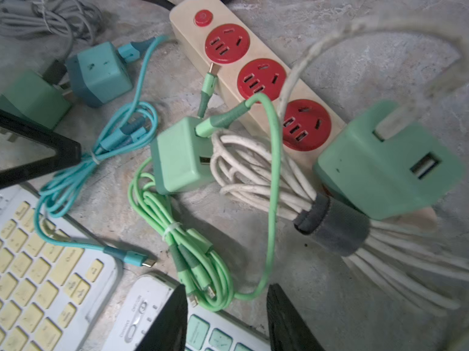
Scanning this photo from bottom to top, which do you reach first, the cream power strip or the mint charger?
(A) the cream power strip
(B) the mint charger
(B)
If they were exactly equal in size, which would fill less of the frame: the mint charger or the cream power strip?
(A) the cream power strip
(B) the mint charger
(A)
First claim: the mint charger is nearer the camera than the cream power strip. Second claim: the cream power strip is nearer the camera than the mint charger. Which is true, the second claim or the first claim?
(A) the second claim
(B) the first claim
(B)
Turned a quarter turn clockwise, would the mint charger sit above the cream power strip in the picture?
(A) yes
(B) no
(B)
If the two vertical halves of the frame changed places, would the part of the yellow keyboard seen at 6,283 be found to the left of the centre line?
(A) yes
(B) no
(B)
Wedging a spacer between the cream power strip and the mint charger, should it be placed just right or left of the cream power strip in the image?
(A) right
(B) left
(A)
